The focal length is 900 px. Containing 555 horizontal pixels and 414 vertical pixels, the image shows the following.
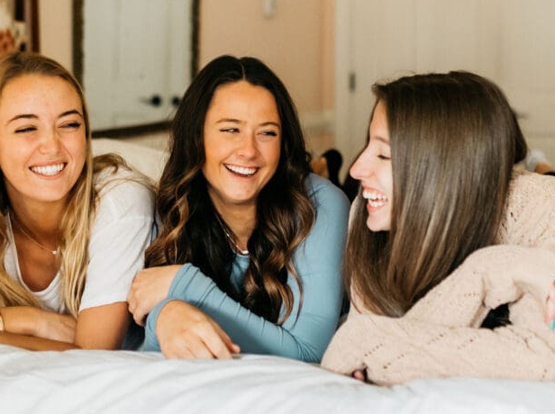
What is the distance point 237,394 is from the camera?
1328 millimetres

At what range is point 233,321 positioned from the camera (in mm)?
1674

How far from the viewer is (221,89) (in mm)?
1811

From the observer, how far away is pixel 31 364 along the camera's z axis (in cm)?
148

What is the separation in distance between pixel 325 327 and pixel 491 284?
0.41 m

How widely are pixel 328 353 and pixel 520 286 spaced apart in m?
0.34

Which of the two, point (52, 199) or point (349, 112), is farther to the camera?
point (349, 112)

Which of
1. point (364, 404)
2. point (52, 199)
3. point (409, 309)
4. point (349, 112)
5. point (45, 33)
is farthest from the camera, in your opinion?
point (349, 112)

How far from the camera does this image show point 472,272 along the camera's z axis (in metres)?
1.42

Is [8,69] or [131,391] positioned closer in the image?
[131,391]

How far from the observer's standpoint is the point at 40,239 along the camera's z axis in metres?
1.96

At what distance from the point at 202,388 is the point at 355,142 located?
11.6ft

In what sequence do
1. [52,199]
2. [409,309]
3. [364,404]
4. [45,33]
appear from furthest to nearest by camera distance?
[45,33] → [52,199] → [409,309] → [364,404]

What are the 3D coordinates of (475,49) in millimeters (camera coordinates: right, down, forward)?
(1012, -809, 4622)

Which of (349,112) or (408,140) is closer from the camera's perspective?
(408,140)

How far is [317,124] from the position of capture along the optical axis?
15.9 ft

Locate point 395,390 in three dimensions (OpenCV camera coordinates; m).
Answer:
(0.17, 0.27, 1.34)

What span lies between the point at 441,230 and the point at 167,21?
234 centimetres

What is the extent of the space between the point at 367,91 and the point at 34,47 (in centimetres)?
232

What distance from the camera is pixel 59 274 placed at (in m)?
1.88

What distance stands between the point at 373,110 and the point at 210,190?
43cm

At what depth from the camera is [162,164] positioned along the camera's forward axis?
2.42 m

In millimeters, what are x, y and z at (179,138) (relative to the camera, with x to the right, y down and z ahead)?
(-203, -143, 1864)
